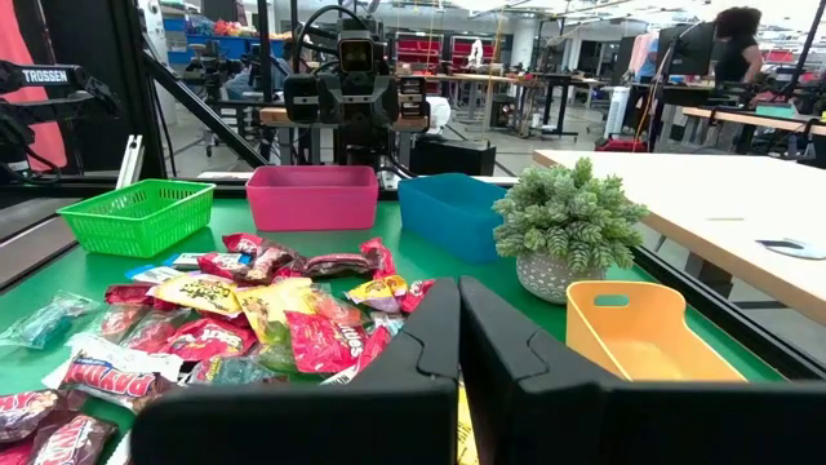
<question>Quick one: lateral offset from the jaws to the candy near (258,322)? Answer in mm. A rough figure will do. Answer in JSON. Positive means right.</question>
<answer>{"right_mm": -145}</answer>
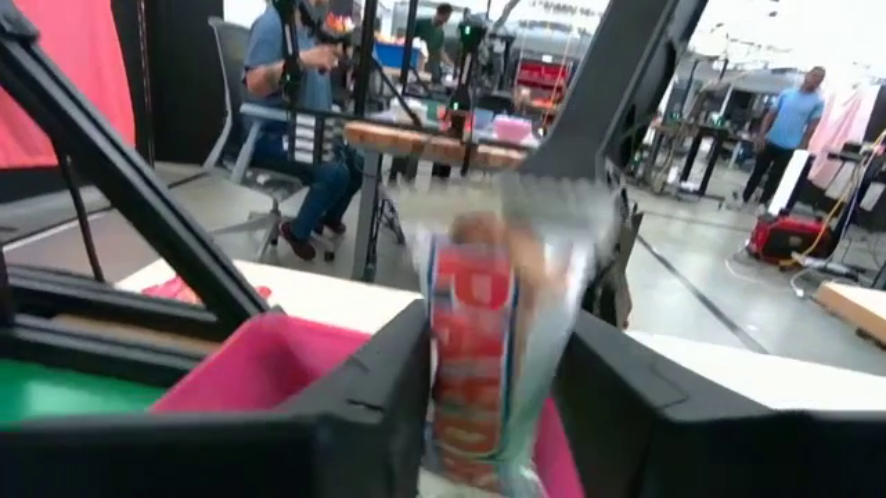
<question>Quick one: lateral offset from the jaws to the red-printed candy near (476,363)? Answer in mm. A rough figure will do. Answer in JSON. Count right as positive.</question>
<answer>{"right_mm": -4}</answer>
